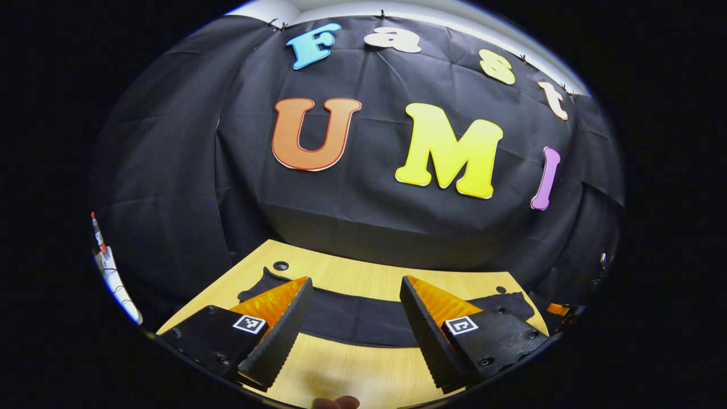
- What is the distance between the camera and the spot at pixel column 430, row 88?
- 16.8 in
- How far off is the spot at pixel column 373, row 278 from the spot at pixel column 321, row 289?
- 7.1 in
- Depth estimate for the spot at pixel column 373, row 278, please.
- 21.7 in
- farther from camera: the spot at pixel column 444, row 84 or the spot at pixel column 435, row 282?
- The spot at pixel column 435, row 282
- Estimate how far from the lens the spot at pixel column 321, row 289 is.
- 17.9 in
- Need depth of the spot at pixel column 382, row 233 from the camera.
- 23.0 in
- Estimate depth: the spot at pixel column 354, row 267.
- 23.5 in
